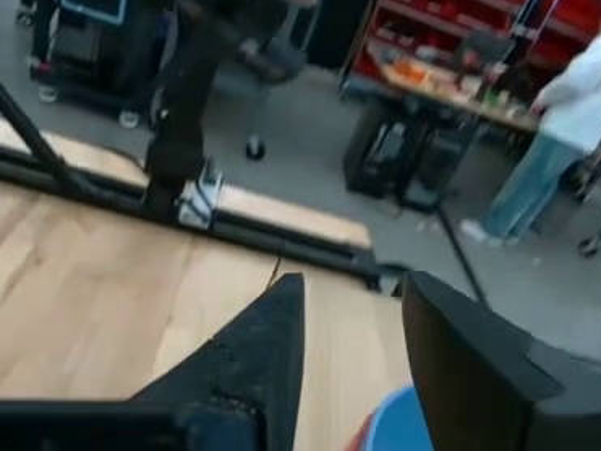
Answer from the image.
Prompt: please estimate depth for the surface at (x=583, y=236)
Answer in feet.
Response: About 12.5ft

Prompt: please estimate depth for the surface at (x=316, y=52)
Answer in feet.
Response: About 15.4ft

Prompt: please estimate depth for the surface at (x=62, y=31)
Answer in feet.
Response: About 9.0ft

